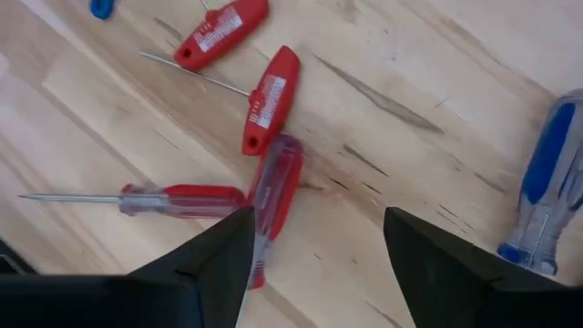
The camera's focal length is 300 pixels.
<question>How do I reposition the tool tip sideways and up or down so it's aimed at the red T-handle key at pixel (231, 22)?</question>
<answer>The offset is 2.0 inches to the left and 3.0 inches up.</answer>
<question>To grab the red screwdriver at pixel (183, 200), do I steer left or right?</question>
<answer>I'd say left.</answer>
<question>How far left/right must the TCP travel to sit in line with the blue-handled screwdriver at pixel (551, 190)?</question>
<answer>5.4 inches to the right, approximately.</answer>
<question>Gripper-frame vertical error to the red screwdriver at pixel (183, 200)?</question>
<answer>The up/down offset of the red screwdriver at pixel (183, 200) from the tool axis, in the gripper's own frame, is 1.6 inches down.</answer>
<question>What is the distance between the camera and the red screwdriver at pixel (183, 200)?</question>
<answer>About 8.3 inches from the camera.</answer>
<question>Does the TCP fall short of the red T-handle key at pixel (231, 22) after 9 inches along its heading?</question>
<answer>no</answer>
